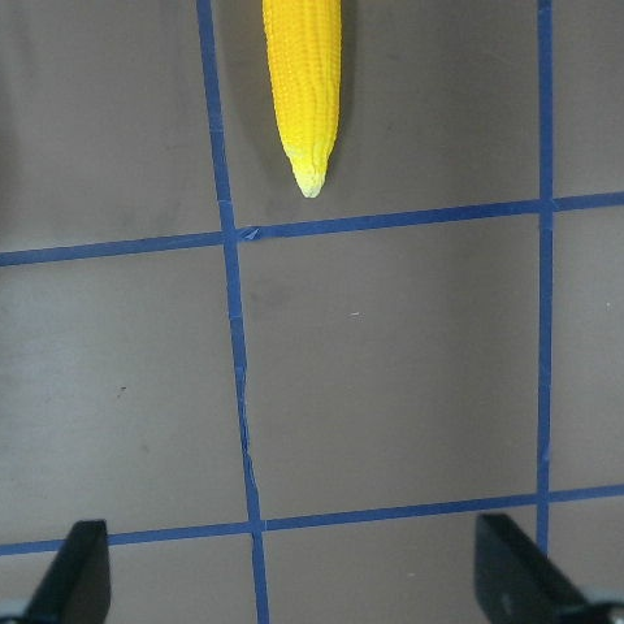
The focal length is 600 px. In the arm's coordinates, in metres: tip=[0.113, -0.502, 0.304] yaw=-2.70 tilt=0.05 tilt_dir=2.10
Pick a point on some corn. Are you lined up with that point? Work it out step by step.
Corn: at (302, 29)
Spot straight below the gripper: (258, 331)
Gap right in the image ≈ 0.029 m
Gap up in the image ≈ 0.202 m
Image right, in the arm's axes = (cos(yaw), sin(yaw)) = (cos(-2.70), sin(-2.70)) = (-0.904, -0.427)
Image up, in the arm's axes = (-sin(yaw), cos(yaw)) = (0.427, -0.904)
Move = gap right × image right + gap up × image up = 0.029 × (-0.904, -0.427) + 0.202 × (0.427, -0.904) = (0.060, -0.195) m
Goal = tip + move = (0.113, -0.502) + (0.060, -0.195) = (0.173, -0.697) m
Length of the move = √(0.060² + (-0.195)²) = 0.204 m
Lined up (within 0.02 m)? 0.204 ≥ 0.02, so no
